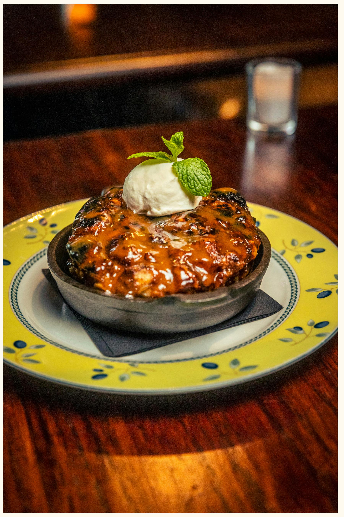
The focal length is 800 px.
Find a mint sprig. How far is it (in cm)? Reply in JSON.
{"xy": [183, 168], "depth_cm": 51.9}
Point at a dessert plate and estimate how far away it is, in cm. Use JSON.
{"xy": [176, 362], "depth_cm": 46.2}
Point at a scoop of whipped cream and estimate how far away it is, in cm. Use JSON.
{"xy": [156, 190], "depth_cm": 51.9}
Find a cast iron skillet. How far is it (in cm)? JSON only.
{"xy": [155, 308], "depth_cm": 46.5}
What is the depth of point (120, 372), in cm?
45.3
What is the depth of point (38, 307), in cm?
52.1
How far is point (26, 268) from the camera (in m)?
0.563
